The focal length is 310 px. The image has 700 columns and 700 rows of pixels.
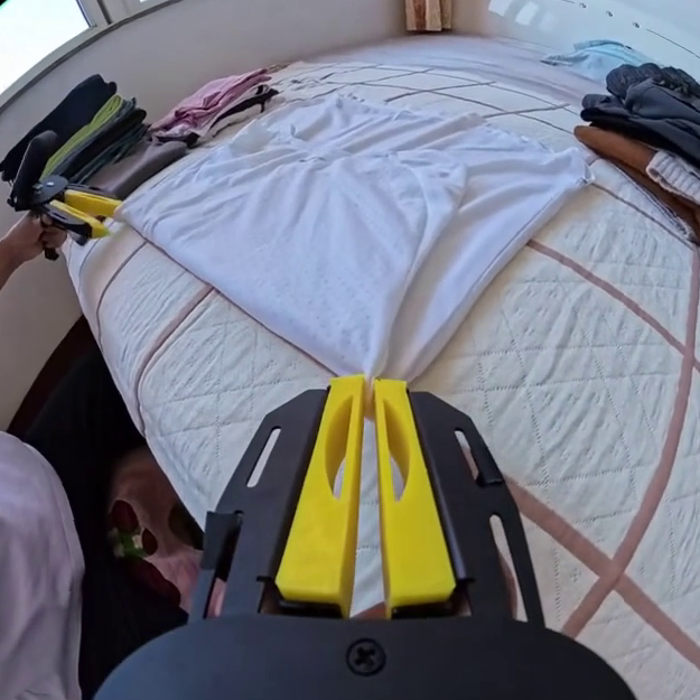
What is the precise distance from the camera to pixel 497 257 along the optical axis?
0.742 feet

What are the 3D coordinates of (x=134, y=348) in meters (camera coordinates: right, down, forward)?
(-0.206, -0.011, 0.267)

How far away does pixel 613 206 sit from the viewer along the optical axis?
0.27m

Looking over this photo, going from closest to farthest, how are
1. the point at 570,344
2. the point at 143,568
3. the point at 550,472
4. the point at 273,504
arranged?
the point at 273,504, the point at 550,472, the point at 570,344, the point at 143,568

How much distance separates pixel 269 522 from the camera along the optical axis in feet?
0.21

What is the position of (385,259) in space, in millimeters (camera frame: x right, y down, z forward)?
(27, -71, 242)

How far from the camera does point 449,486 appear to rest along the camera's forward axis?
7.2cm

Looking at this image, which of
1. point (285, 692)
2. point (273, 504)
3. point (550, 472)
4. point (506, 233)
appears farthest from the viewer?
point (506, 233)

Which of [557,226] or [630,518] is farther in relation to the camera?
[557,226]

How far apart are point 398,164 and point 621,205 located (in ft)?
0.88

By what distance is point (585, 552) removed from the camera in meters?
0.11

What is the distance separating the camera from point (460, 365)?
0.19 m

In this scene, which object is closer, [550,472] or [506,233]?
[550,472]

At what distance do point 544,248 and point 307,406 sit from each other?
25.0cm

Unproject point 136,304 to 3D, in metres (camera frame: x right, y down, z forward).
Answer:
(-0.224, -0.059, 0.294)

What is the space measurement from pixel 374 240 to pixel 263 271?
0.308 ft

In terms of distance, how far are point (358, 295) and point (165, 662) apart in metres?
0.22

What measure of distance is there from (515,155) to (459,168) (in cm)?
9.8

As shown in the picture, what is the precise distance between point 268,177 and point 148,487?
0.52 meters

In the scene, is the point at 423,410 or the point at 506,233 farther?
the point at 506,233

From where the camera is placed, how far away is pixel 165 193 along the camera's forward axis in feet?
1.35

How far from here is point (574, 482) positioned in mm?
137

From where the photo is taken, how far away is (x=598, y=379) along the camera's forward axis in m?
0.17
